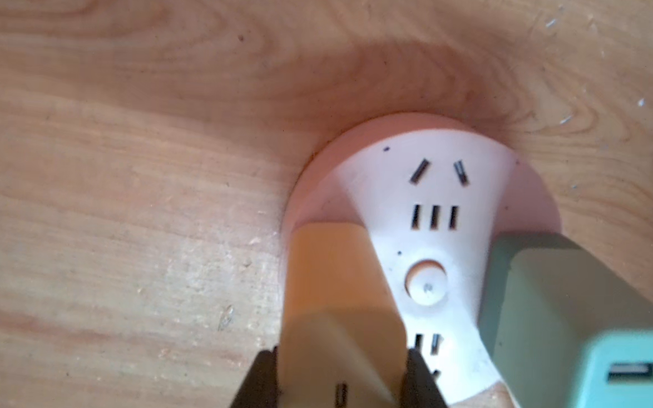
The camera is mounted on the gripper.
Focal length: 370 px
Q: Estimate the real-world distance between the spot at pixel x=568, y=46 and the green USB charger near x=574, y=354.
A: About 0.102 metres apart.
Q: Distance, the spot at pixel x=253, y=70 to the spot at pixel x=17, y=10?
A: ~0.075 metres
Q: Depth-wise, which is further back, the green USB charger near x=574, y=354 or the spot at pixel x=229, y=145?
A: The spot at pixel x=229, y=145 is further away.
